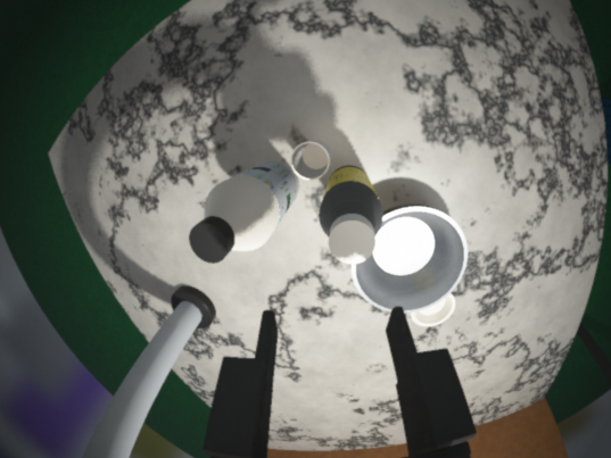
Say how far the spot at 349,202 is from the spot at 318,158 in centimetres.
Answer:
About 13 cm
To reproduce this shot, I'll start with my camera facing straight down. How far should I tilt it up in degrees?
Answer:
About 24°
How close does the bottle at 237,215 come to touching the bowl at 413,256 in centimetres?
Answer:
About 8 cm
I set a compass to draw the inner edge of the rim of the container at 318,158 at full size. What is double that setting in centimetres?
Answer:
About 4 cm
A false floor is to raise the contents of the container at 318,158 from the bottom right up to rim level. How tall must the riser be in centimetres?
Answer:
About 5 cm
